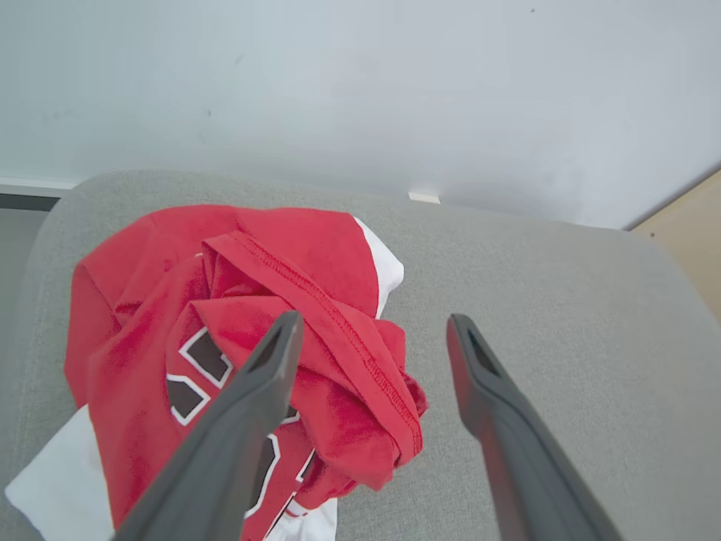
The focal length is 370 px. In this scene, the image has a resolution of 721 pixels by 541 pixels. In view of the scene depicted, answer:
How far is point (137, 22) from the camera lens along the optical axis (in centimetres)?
43.1

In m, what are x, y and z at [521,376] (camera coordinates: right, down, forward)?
(0.162, 0.107, 0.353)

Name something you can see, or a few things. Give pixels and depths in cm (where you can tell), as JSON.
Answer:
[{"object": "light-grey seat", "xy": [559, 315], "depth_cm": 42.2}, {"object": "red clothing", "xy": [251, 331]}]

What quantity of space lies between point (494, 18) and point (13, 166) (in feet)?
2.31

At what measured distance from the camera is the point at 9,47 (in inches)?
17.05

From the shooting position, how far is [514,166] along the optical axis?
2.085ft

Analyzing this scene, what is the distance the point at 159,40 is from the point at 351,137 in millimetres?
264

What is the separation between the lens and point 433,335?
0.34 m

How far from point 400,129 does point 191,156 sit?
0.32 m

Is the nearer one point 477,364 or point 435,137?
point 477,364

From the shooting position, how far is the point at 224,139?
0.56 metres

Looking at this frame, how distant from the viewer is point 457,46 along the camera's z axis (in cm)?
47.9

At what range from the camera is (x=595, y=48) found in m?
0.49

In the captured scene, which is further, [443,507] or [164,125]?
[164,125]

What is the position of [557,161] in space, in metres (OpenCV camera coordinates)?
(0.342, -0.190, 0.632)

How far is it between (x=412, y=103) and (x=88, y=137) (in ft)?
1.51

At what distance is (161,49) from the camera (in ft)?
1.50

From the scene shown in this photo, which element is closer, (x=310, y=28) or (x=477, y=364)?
(x=477, y=364)
